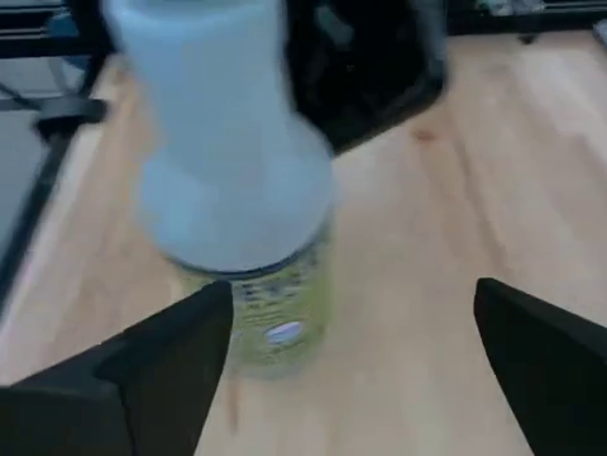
Is pixel <444, 276> less than 42 centimeters away from where the picture was taken? Write 1 for yes and 0 for no.
1
Is pixel <478, 134> less than 50 centimeters away from where the picture was taken? Write 1 for yes and 0 for no.
1
Is pixel <481, 269> less than 53 centimeters away from where the picture was taken? Write 1 for yes and 0 for no.
1
Is pixel <19, 369> less than 16 centimeters away from where the picture was taken? Write 1 for yes and 0 for no.
0
Is pixel <206, 240> less than 20 centimeters away from where the picture was taken? Write 1 for yes and 0 for no.
1
Is pixel <481, 356> less than 50 centimeters away from where the picture was taken? Write 1 for yes and 0 for no.
1
How far apart, point to point, are pixel <478, 134> and pixel <206, 240> in centimetres? Number only.
27.4
